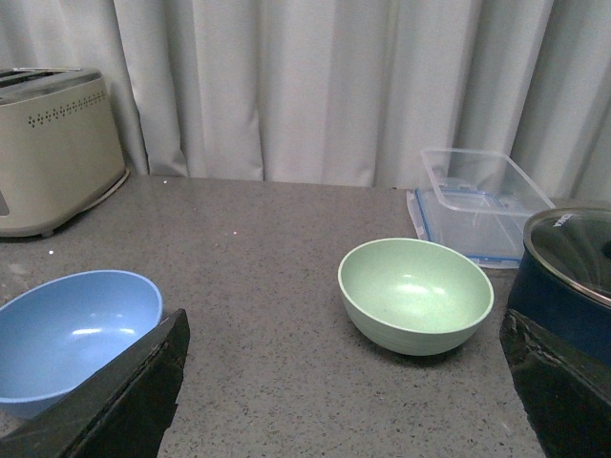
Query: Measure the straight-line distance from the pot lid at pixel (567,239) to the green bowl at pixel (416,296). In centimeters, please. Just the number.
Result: 15.3
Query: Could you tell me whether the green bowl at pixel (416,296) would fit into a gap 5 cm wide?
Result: No
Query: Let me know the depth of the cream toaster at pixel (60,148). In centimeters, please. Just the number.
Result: 51.8
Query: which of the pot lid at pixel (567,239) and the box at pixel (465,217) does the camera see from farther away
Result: box
